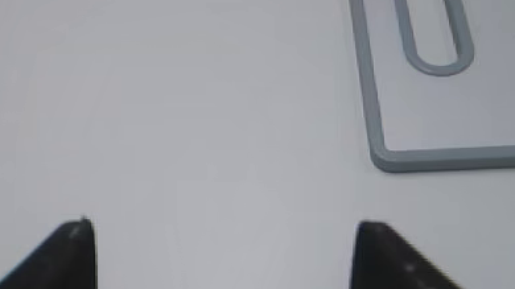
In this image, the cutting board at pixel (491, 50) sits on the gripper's right.
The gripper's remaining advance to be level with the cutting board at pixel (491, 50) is 27.9 cm.
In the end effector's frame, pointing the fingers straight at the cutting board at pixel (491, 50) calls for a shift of 16.7 cm to the right and 3.8 cm down.
